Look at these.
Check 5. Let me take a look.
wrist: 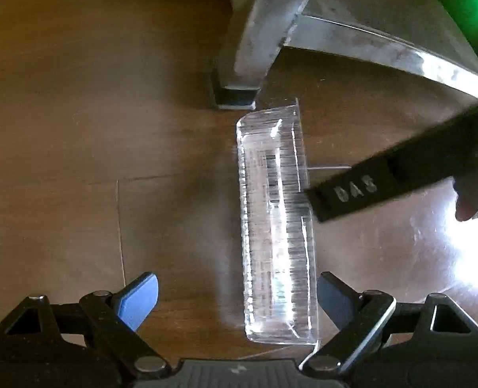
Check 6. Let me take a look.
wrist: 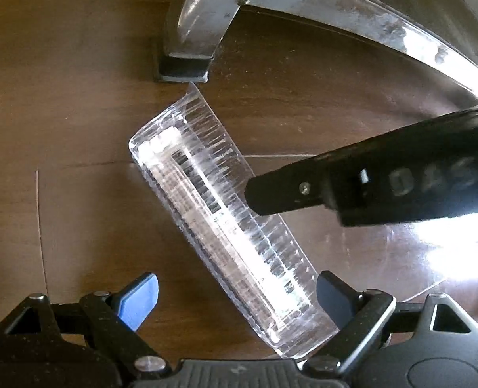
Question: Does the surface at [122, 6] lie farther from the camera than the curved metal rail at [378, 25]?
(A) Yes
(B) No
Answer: (A) Yes

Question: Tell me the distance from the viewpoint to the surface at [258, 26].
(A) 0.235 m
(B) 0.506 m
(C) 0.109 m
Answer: (A) 0.235 m

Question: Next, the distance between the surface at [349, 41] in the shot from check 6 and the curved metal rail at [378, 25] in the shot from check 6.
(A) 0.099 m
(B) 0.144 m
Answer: (B) 0.144 m

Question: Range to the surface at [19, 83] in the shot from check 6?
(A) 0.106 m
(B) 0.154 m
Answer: (B) 0.154 m

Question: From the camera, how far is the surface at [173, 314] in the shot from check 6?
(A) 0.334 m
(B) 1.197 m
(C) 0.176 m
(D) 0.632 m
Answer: (C) 0.176 m

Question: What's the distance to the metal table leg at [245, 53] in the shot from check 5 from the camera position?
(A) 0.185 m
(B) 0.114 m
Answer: (A) 0.185 m

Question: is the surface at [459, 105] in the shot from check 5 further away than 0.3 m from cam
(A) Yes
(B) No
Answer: (A) Yes

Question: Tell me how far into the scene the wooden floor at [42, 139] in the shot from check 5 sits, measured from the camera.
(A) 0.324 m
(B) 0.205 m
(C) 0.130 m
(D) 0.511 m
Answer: (B) 0.205 m

